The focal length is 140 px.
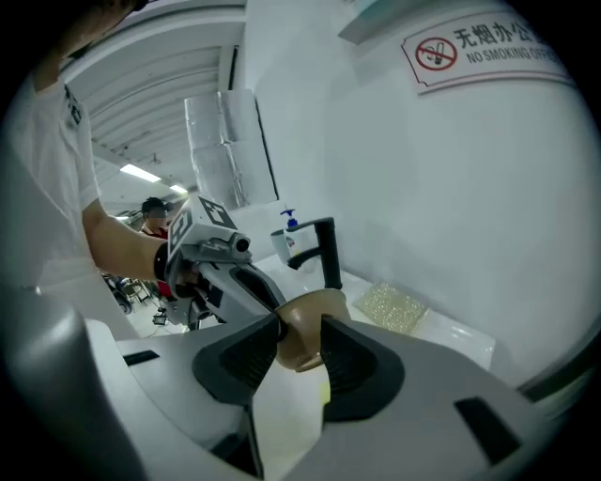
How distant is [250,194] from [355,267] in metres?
0.584

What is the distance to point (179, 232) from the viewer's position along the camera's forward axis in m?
0.131

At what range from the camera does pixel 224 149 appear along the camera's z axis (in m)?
0.561

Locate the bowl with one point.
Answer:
(307, 329)

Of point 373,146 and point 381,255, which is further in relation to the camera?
point 381,255

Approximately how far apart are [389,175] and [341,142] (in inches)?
5.69

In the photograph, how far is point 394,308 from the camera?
22.1cm

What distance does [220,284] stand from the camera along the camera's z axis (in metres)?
0.118

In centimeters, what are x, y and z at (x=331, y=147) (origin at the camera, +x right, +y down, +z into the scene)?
(7.5, -24.4, 32.0)

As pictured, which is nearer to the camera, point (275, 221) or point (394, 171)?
point (394, 171)

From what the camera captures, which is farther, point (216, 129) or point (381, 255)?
point (216, 129)

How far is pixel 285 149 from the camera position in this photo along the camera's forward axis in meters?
0.508

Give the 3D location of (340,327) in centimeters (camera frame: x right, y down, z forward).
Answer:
(2.5, 5.5, 8.3)

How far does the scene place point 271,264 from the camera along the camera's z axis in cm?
56.5

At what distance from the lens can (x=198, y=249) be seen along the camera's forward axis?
0.138m

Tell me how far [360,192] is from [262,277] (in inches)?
10.64

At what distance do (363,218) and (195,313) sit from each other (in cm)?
35.5

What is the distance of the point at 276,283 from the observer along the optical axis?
0.443 meters
